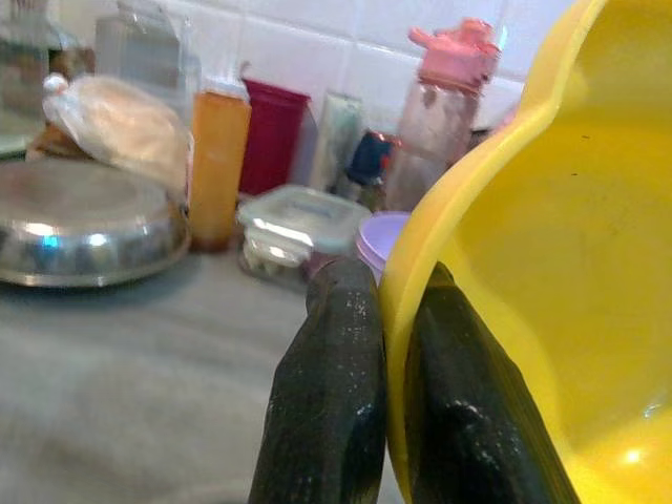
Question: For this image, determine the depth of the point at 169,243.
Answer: 34.6 cm

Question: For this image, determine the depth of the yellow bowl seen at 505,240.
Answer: 12.2 cm

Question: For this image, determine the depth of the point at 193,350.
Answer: 28.5 cm

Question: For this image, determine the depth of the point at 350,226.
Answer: 41.5 cm

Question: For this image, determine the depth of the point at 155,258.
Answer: 33.0 cm

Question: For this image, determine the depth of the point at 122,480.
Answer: 19.1 cm

